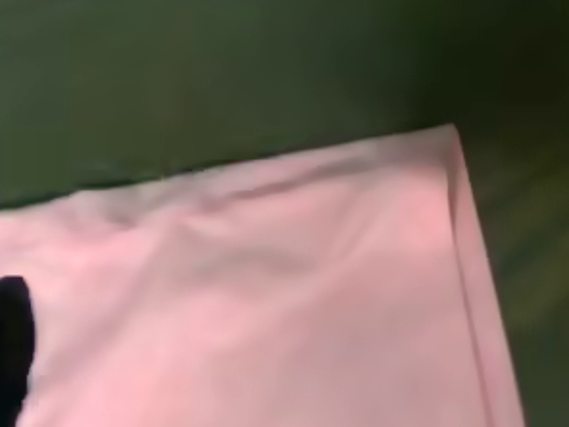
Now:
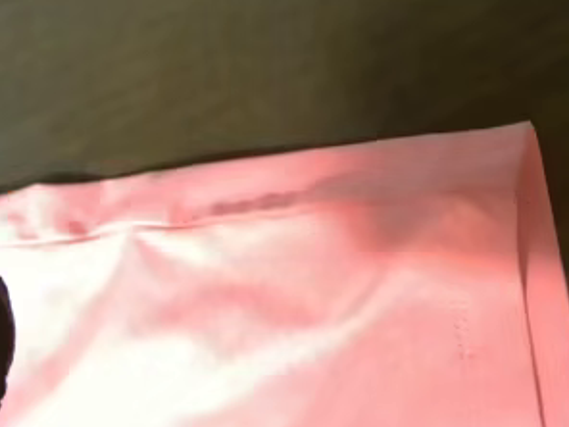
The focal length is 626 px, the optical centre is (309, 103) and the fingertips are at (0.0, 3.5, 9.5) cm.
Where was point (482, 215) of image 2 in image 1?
[424, 187]
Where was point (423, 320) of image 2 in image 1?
[388, 259]
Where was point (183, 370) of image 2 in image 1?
[215, 313]
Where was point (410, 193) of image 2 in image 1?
[375, 176]
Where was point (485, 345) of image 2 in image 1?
[430, 272]
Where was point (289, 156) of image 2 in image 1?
[286, 157]
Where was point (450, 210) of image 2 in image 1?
[403, 185]
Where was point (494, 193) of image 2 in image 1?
[432, 172]
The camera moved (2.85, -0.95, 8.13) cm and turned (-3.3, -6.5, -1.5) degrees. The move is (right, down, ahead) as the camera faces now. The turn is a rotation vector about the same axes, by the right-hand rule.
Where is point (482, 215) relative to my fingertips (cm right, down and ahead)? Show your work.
Same point in image 1: (424, 187)
Lens distortion: small
Without the rotation = (424, 187) rotated by (3.3, 6.5, 1.5) degrees = (496, 156)
Disparity in y = 156 - 215 = -59 px
Pixels from centre = 156 - 103 = 53 px
Depth = (focal length * move down - pixels from centre * move ahead) / disparity = (626 * (-0.95) - 53 * 8.13) / (-59) = (-594.7 - 430.89) / (-59) = -1025.59 / (-59) = 17.4 cm
Right of the camera = (x - centre x) * depth / focal length = (482 - 309) * 17.4 / 626 = 4.8 cm
Down from the camera = (y - centre y) * depth / focal length = (215 - 103) * 17.4 / 626 = 3.1 cm
From the fingertips = (right, down, depth) - fingertips = (4.8, 3.1, 17.4) - (0.0, 3.5, 9.5) = (4.8, -0.4, 7.9) cm
Between the fingers? no
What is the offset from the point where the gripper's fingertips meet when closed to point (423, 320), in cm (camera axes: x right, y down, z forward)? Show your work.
Same point in image 1: (388, 259)
Lens distortion: small
Without the rotation = (388, 259) rotated by (3.3, 6.5, 1.5) degrees = (456, 227)
Disparity in y = 227 - 320 = -93 px
Pixels from centre = 227 - 103 = 124 px
Depth = (focal length * move down - pixels from centre * move ahead) / disparity = (626 * (-0.95) - 124 * 8.13) / (-93) = (-594.7 - 1008.12) / (-93) = -1602.82 / (-93) = 17.2 cm
Right of the camera = (x - centre x) * depth / focal length = (423 - 309) * 17.2 / 626 = 3.1 cm
Down from the camera = (y - centre y) * depth / focal length = (320 - 103) * 17.2 / 626 = 6.0 cm
From the fingertips = (right, down, depth) - fingertips = (3.1, 6.0, 17.2) - (0.0, 3.5, 9.5) = (3.1, 2.5, 7.7) cm
Between the fingers? no
